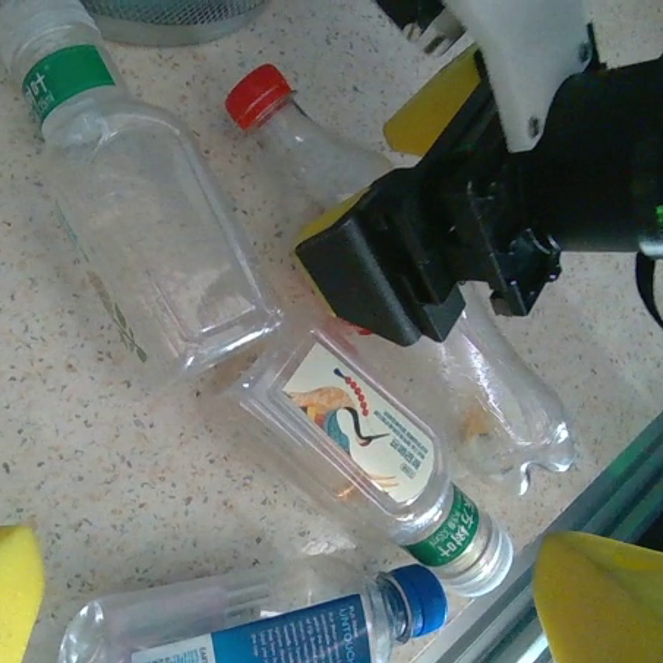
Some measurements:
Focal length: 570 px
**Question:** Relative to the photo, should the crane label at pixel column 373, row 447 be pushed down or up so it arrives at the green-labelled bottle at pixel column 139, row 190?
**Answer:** Up

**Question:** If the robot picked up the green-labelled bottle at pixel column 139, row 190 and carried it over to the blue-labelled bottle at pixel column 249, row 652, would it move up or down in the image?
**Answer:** Down

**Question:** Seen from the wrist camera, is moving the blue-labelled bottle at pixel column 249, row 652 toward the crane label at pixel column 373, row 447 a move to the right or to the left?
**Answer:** Right

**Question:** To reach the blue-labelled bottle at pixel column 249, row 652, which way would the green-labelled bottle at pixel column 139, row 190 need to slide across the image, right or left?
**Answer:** Right

